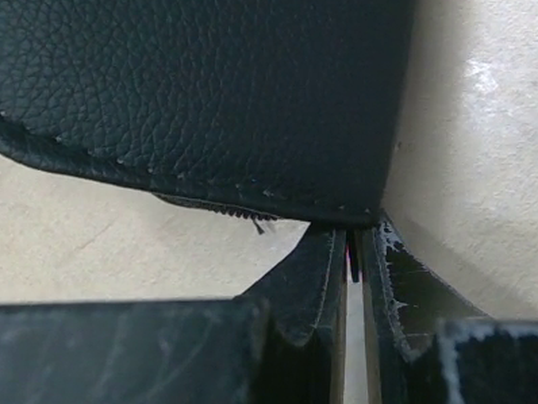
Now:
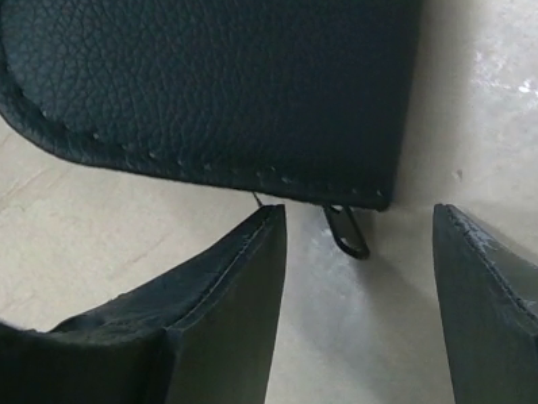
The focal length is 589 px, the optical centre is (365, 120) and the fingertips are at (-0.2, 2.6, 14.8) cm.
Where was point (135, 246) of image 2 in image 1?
[83, 232]
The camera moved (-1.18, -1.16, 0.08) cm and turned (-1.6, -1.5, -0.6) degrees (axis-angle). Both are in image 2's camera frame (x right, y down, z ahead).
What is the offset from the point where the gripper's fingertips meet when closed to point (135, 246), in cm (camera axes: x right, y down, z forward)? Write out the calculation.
Match in image 1: (83, 232)
Lens distortion: small
With the camera's turn undone = (83, 232) rotated by (1.6, 1.5, 0.6) degrees = (102, 211)
Parallax in y = 211 - 246 = -35 px
Pixels from centre = 211 - 120 = 91 px
Depth = (focal length * move down - pixels from centre * move ahead) / parallax = (589 * (-1.16) - 91 * 0.08) / (-35) = (-683.24 - 7.28) / (-35) = -690.52 / (-35) = 19.7 cm
Right of the camera = (x - centre x) * depth / focal length = (135 - 365) * 19.7 / 589 = -7.7 cm
Down from the camera = (y - centre y) * depth / focal length = (246 - 120) * 19.7 / 589 = 4.2 cm
From the fingertips = (right, down, depth) - fingertips = (-7.7, 4.2, 19.7) - (-0.2, 2.6, 14.8) = (-7.5, 1.6, 4.9) cm
Between the fingers? no
